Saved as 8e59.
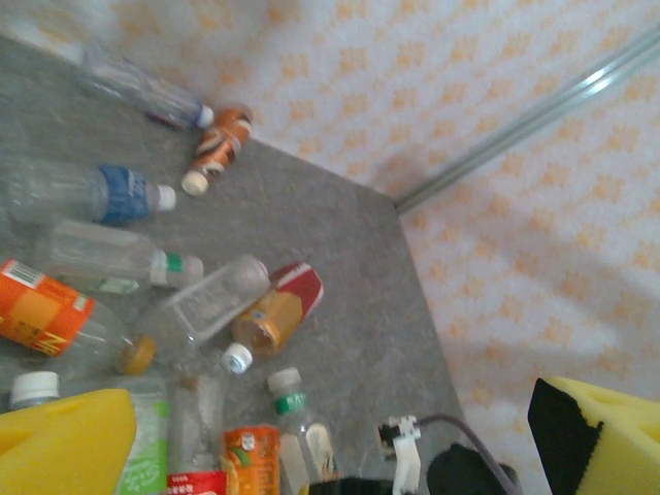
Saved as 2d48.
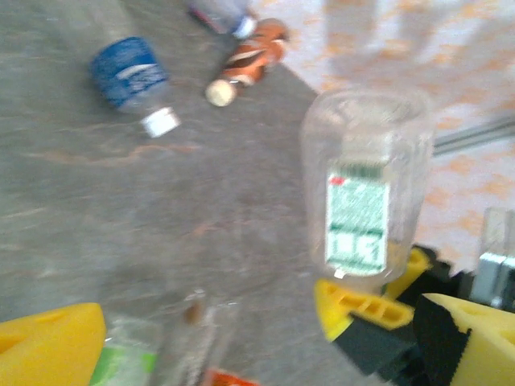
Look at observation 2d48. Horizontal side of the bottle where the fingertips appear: left
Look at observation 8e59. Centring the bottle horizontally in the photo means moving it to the right.
